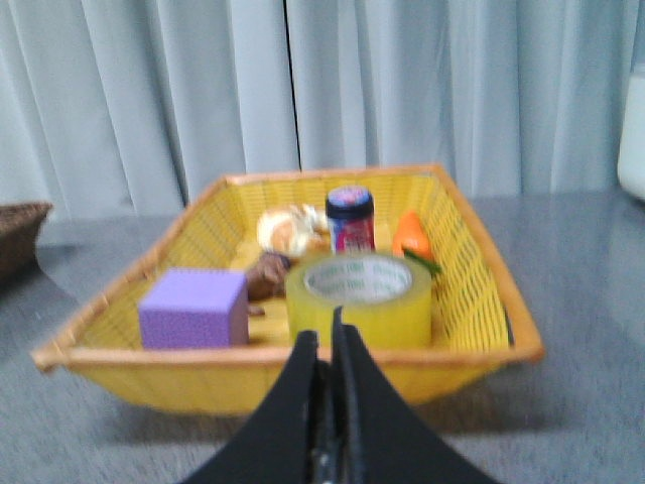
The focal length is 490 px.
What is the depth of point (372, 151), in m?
0.784
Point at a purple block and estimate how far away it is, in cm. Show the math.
Pixel: (194, 308)
Edge pixels: (138, 308), (247, 308)
Size in the image = 247 - 138 = 109 px
Actual size ≈ 7.9 cm
Distance from the camera = focal length × actual size / size in the image = 490 × 7.9 / 109 = 35.5 cm
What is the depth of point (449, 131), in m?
0.762
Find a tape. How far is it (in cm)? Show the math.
Pixel: (384, 315)
Edge pixels: (286, 300), (430, 300)
Size in the image = 430 - 286 = 144 px
Actual size ≈ 10.3 cm
Distance from the camera = focal length × actual size / size in the image = 490 × 10.3 / 144 = 35.0 cm
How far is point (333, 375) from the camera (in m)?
0.094
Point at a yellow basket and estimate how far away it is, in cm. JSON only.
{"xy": [485, 330], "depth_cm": 32.3}
